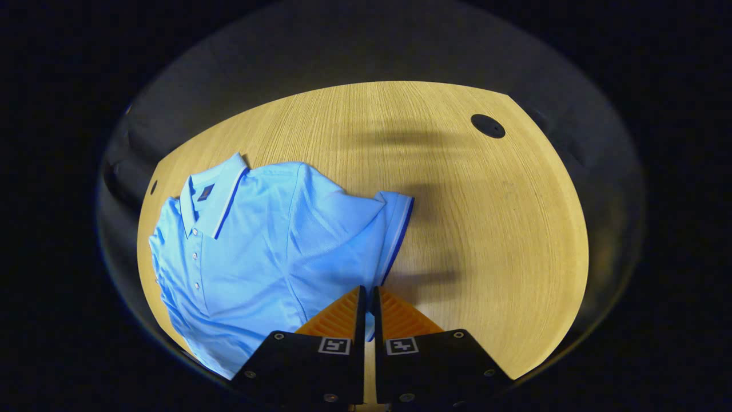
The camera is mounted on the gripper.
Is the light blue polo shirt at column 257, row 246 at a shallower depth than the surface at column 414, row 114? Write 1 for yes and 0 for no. 1
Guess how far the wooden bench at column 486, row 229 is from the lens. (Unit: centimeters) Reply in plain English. The wooden bench at column 486, row 229 is at a depth of 14.2 cm.
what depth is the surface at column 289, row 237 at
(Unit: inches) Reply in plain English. In this image, the depth of the surface at column 289, row 237 is roughly 6.2 in.
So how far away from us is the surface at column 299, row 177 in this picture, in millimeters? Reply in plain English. The surface at column 299, row 177 is at a depth of 174 mm.
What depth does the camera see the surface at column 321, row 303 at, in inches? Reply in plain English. From where the picture was taken, the surface at column 321, row 303 is about 5.3 in away.
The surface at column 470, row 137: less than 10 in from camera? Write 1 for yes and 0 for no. 1
